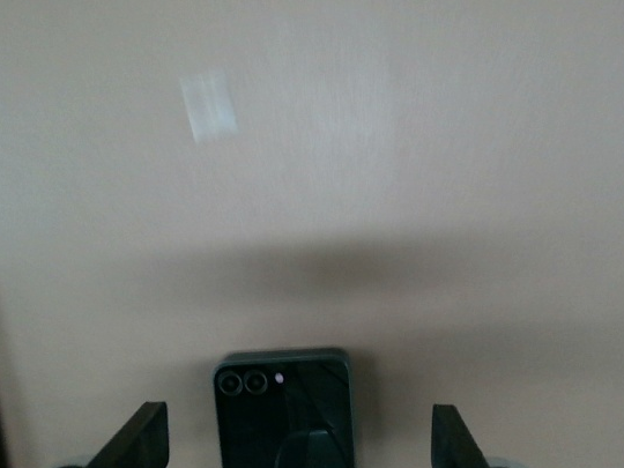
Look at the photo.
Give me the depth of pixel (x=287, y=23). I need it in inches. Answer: approx. 8.9 in
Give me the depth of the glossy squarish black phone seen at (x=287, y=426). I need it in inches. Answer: approx. 8.7 in
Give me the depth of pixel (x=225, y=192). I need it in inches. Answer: approx. 9.3 in
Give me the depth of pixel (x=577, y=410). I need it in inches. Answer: approx. 9.3 in
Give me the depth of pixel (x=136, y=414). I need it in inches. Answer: approx. 5.5 in
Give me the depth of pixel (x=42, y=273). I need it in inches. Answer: approx. 9.6 in
